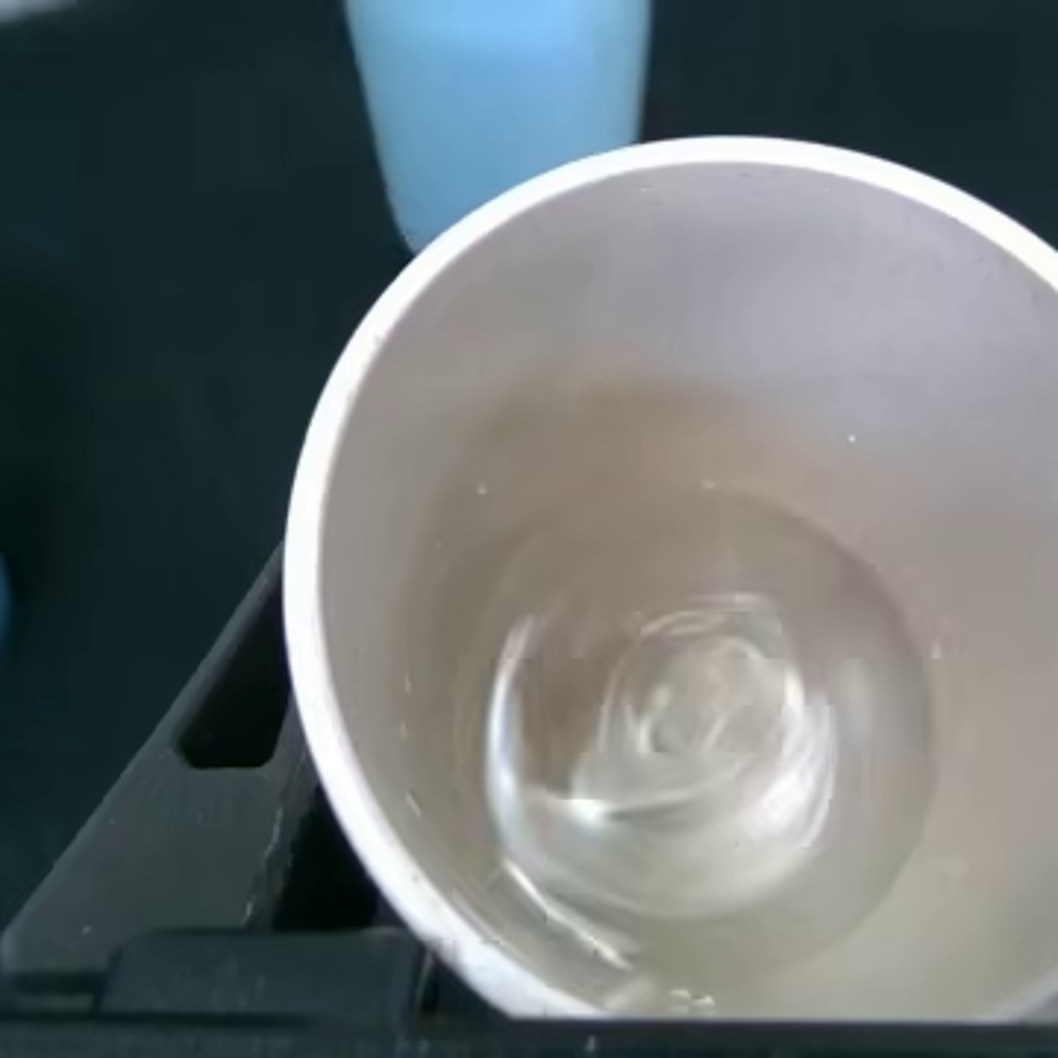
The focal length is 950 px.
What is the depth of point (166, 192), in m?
0.284
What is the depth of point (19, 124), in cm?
29.3
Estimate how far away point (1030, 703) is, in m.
0.097
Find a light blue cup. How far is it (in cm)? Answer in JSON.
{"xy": [501, 77], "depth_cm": 18.8}
